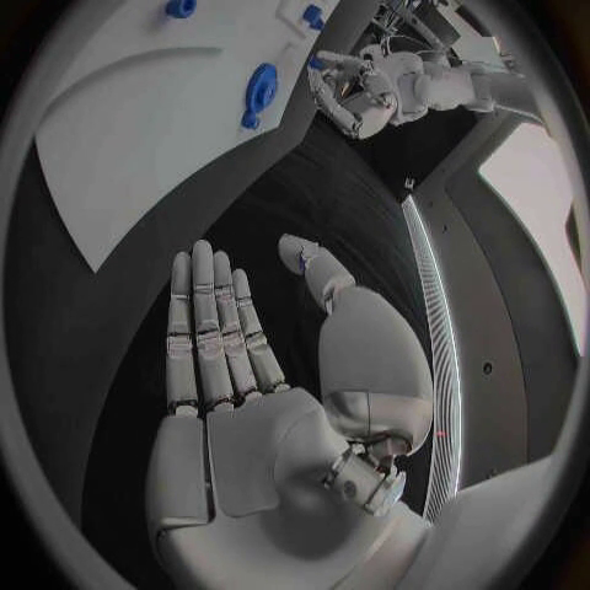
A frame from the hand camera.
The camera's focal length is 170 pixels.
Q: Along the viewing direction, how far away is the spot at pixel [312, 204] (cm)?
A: 114.5 cm.
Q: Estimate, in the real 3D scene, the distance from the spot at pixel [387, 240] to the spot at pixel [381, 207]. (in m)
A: 0.543 m.
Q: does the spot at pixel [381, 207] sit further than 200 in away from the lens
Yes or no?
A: No.
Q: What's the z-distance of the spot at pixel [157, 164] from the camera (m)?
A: 0.098 m.
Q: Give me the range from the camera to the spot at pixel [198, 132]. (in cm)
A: 12.1 cm.
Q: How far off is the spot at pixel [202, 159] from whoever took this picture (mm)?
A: 154 mm.
